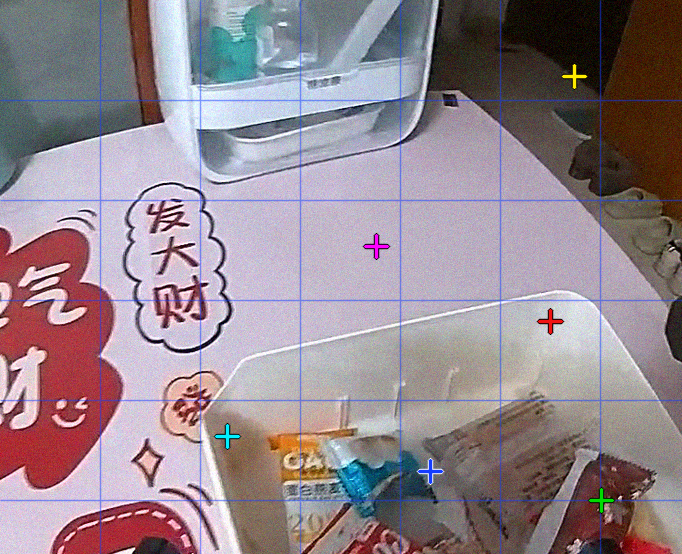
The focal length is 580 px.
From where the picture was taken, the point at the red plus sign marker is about 354 millimeters away.
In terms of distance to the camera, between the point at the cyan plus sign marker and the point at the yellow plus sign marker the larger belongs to the point at the yellow plus sign marker.
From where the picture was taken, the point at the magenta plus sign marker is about 501 millimeters away.
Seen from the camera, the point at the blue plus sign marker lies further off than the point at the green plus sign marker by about 55 millimeters.
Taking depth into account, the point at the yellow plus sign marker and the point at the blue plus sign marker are 2944 millimeters apart.
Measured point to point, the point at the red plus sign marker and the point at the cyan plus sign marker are 212 millimeters apart.
